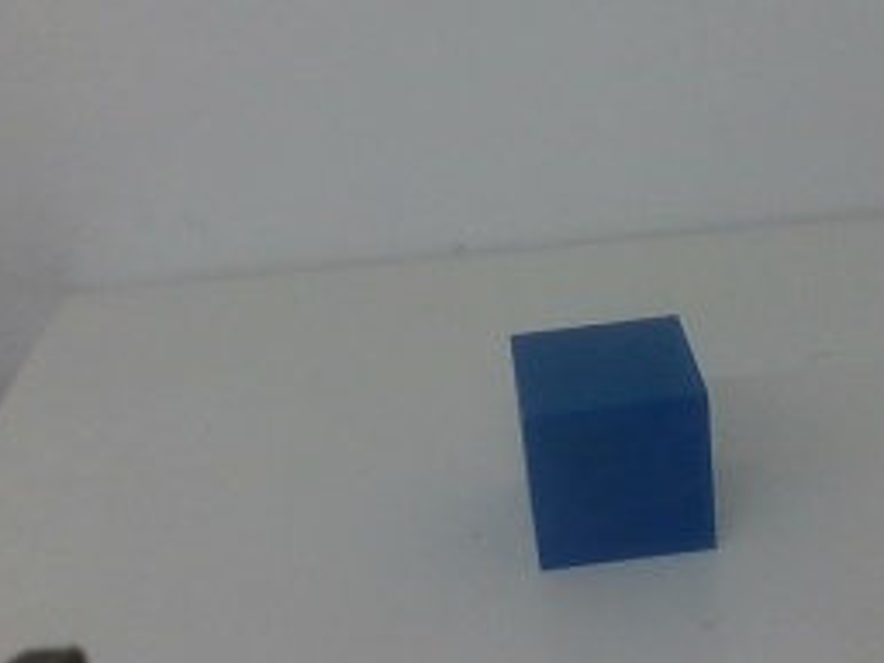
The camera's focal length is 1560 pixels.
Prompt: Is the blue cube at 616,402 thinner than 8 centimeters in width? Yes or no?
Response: Yes.

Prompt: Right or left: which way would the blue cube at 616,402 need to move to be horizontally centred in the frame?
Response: Left.

